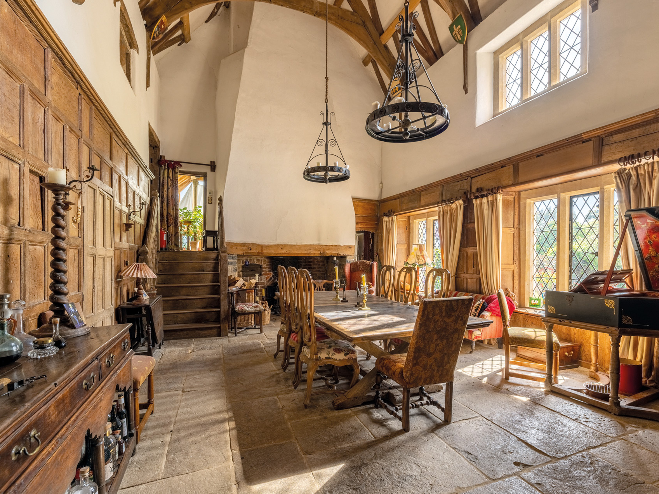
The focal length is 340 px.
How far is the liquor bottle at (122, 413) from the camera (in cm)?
190.4
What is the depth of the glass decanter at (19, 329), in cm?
133.9
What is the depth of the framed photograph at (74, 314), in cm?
170.2
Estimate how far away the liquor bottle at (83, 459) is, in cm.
144.3
